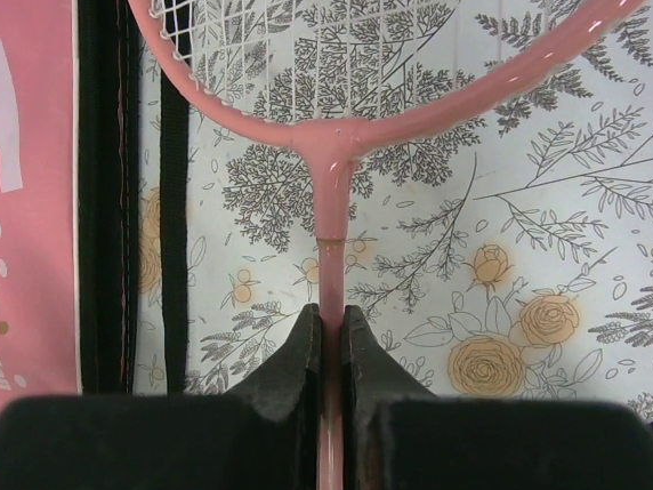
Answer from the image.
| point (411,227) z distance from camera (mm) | 229 |
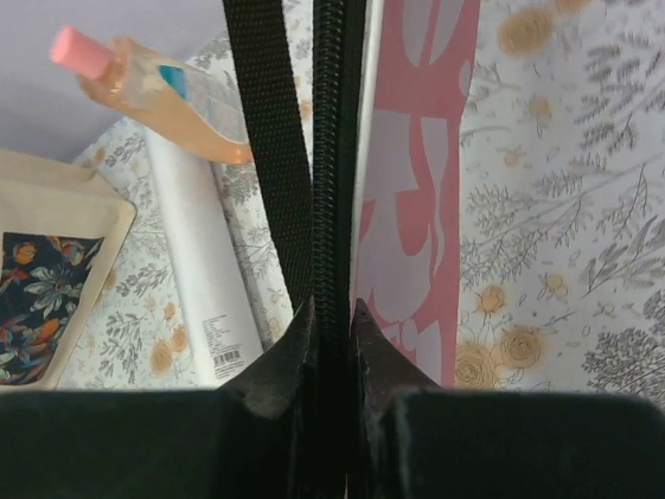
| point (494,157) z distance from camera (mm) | 356 |
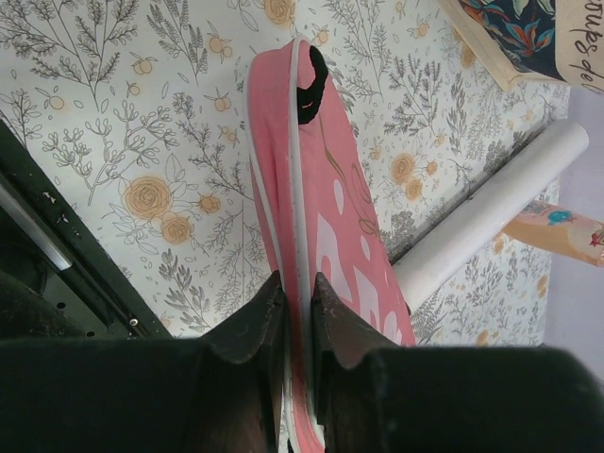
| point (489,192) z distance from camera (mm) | 529 |
